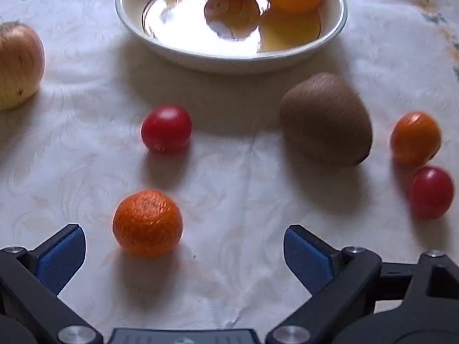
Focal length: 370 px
Q: The small mandarin at <147, 223> width? Round it.
A: 4 centimeters
Q: How far is the kiwi at <324, 118> away from the small mandarin at <147, 223>? Round it.
A: 12 centimeters
Q: Which one is closer to the lens, the small mandarin at <147, 223> or the yellow-red apple at <0, 65>, in this image?
A: the small mandarin
Q: which one is more distant the kiwi at <324, 118> or the cream bowl at <275, 57>
A: the cream bowl
